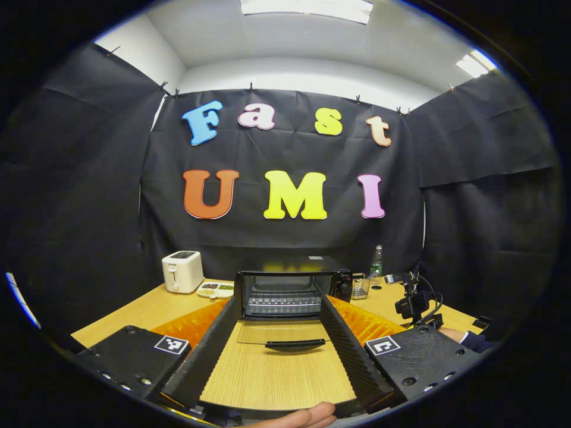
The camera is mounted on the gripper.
Between the spot at pixel <316, 89> and the spot at pixel <226, 223>, what's closest to the camera?
A) the spot at pixel <316, 89>
B) the spot at pixel <226, 223>
-> B)
Which is at a greater distance from the camera, the spot at pixel <392, 212> or the spot at pixel <154, 182>?
A) the spot at pixel <154, 182>
B) the spot at pixel <392, 212>
-> B)
The spot at pixel <320, 283> is less than 1 m from camera, true?
A) Yes
B) No
-> A)
